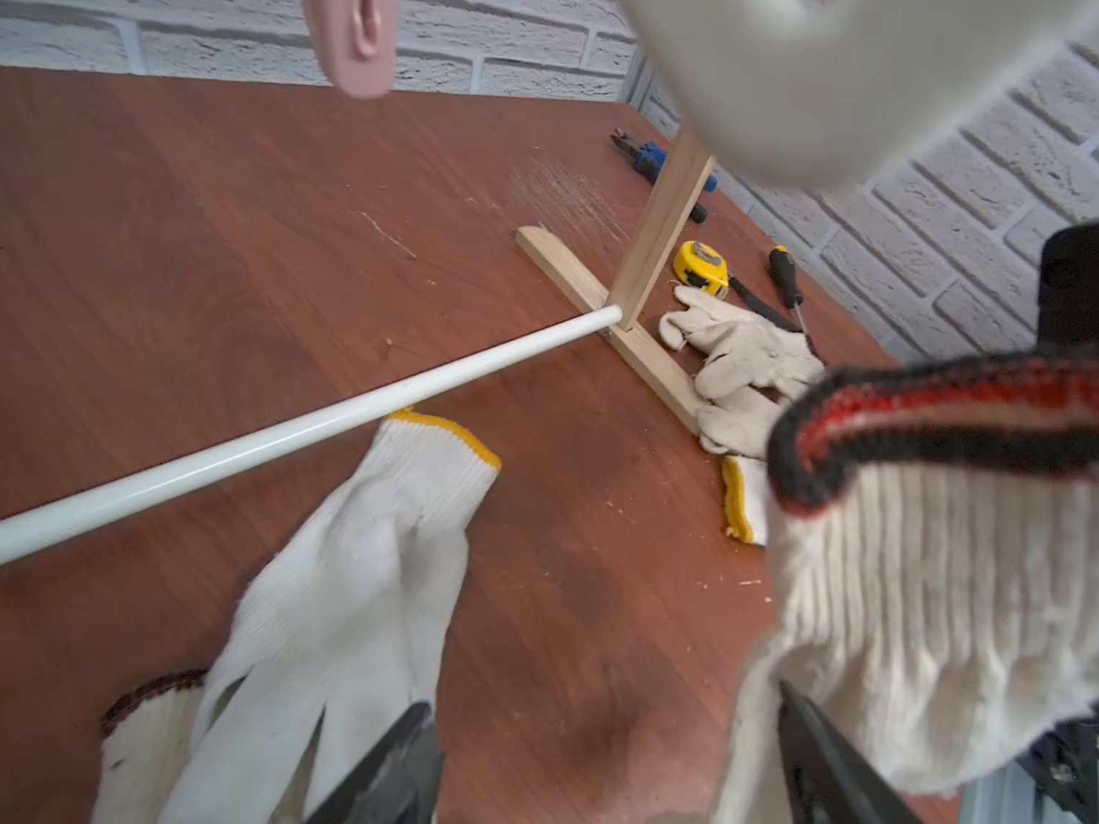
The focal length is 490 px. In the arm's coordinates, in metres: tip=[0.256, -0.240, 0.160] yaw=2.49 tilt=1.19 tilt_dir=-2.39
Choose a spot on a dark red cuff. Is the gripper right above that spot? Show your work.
Dark red cuff: at (150, 689)
Where the gripper would land: (474, 794)
Error right in the picture ~ -0.119 m
Error up in the picture ~ 0.022 m
Picture right, in the arm's axes = (cos(yaw), sin(yaw)) = (cos(2.49), sin(2.49)) = (-0.795, 0.606)
Picture up, in the arm's axes = (-sin(yaw), cos(yaw)) = (-0.606, -0.795)
Move = error right * picture right + error up * picture up = -0.119 * (-0.795, 0.606) + 0.022 * (-0.606, -0.795) = (0.081, -0.090) m
Goal = tip + move = (0.256, -0.240) + (0.081, -0.090) = (0.337, -0.330) m
Distance to move = sqrt(0.081**2 + (-0.090)**2) = 0.121 m
Lined up (within 0.02 m)? 0.121 >= 0.02, so no
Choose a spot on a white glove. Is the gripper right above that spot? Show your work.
White glove: at (350, 590)
Where the gripper would land: (474, 794)
Error right in the picture ~ -0.066 m
Error up in the picture ~ 0.060 m
Picture right, in the arm's axes = (cos(yaw), sin(yaw)) = (cos(2.49), sin(2.49)) = (-0.795, 0.606)
Picture up, in the arm's axes = (-sin(yaw), cos(yaw)) = (-0.606, -0.795)
Move = error right * picture right + error up * picture up = -0.066 * (-0.795, 0.606) + 0.060 * (-0.606, -0.795) = (0.016, -0.088) m
Goal = tip + move = (0.256, -0.240) + (0.016, -0.088) = (0.272, -0.328) m
Distance to move = sqrt(0.016**2 + (-0.088)**2) = 0.089 m
Lined up (within 0.02 m)? 0.089 >= 0.02, so no
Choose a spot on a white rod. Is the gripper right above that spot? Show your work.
White rod: at (265, 442)
Where the gripper would land: (474, 794)
Error right in the picture ~ -0.121 m
Error up in the picture ~ 0.119 m
Picture right, in the arm's axes = (cos(yaw), sin(yaw)) = (cos(2.49), sin(2.49)) = (-0.795, 0.606)
Picture up, in the arm's axes = (-sin(yaw), cos(yaw)) = (-0.606, -0.795)
Move = error right * picture right + error up * picture up = -0.121 * (-0.795, 0.606) + 0.119 * (-0.606, -0.795) = (0.024, -0.168) m
Goal = tip + move = (0.256, -0.240) + (0.024, -0.168) = (0.280, -0.408) m
Distance to move = sqrt(0.024**2 + (-0.168)**2) = 0.170 m
Lined up (within 0.02 m)? 0.170 >= 0.02, so no
